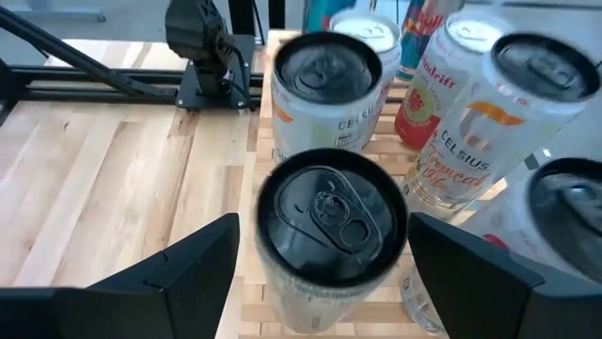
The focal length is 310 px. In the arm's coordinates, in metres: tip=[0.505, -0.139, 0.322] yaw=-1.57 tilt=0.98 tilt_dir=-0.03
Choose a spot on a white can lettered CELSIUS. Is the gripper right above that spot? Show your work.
White can lettered CELSIUS: pixel (480, 141)
Where the gripper would land: (326, 222)
Offset right in the image ~ 0.100 m
Offset up in the image ~ 0.071 m
Image right, in the arm's axes = (cos(yaw), sin(yaw)) = (cos(-1.57), sin(-1.57)) = (0.001, -1.000)
Image up, in the arm's axes = (-sin(yaw), cos(yaw)) = (1.000, 0.001)
Move = offset right * image right + offset up * image up = 0.100 * (0.001, -1.000) + 0.071 * (1.000, 0.001) = (0.071, -0.100) m
Goal = tip + move = (0.505, -0.139) + (0.071, -0.100) = (0.576, -0.239) m
Distance to move = sqrt(0.071**2 + (-0.100)**2) = 0.123 m
Lined up (within 0.02 m)? 0.123 >= 0.02, so no
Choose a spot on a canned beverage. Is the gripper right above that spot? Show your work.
Canned beverage: pixel (329, 231)
Where the gripper would land: (326, 222)
Offset right in the image ~ 0.001 m
Offset up in the image ~ -0.003 m
Image right, in the arm's axes = (cos(yaw), sin(yaw)) = (cos(-1.57), sin(-1.57)) = (0.001, -1.000)
Image up, in the arm's axes = (-sin(yaw), cos(yaw)) = (1.000, 0.001)
Move = offset right * image right + offset up * image up = 0.001 * (0.001, -1.000) + (-0.003) * (1.000, 0.001) = (-0.003, -0.001) m
Goal = tip + move = (0.505, -0.139) + (-0.003, -0.001) = (0.502, -0.140) m
Distance to move = sqrt((-0.003)**2 + (-0.001)**2) = 0.003 m
Lined up (within 0.02 m)? 0.003 < 0.02, so yes
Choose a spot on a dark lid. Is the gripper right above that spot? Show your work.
Dark lid: pixel (329, 86)
Where the gripper would land: (326, 222)
Offset right in the image ~ 0.004 m
Offset up in the image ~ 0.068 m
Image right, in the arm's axes = (cos(yaw), sin(yaw)) = (cos(-1.57), sin(-1.57)) = (0.001, -1.000)
Image up, in the arm's axes = (-sin(yaw), cos(yaw)) = (1.000, 0.001)
Move = offset right * image right + offset up * image up = 0.004 * (0.001, -1.000) + 0.068 * (1.000, 0.001) = (0.068, -0.004) m
Goal = tip + move = (0.505, -0.139) + (0.068, -0.004) = (0.573, -0.143) m
Distance to move = sqrt(0.068**2 + (-0.004)**2) = 0.068 m
Lined up (within 0.02 m)? 0.068 >= 0.02, so no
